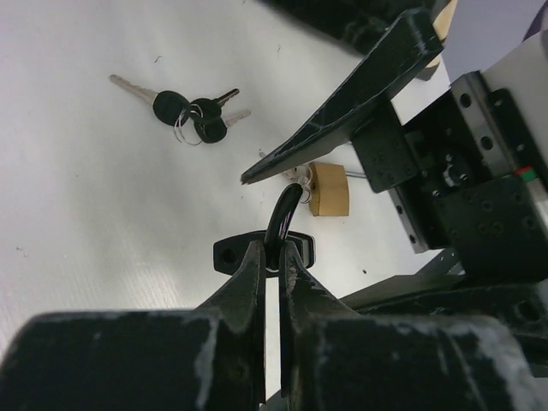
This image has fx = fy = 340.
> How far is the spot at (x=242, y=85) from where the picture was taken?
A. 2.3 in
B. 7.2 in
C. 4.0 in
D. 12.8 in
D
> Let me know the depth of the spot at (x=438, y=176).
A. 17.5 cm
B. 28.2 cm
A
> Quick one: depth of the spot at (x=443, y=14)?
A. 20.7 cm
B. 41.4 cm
B
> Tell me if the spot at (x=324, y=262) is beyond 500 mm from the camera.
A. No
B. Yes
A
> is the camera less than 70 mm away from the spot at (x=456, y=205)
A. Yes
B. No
B
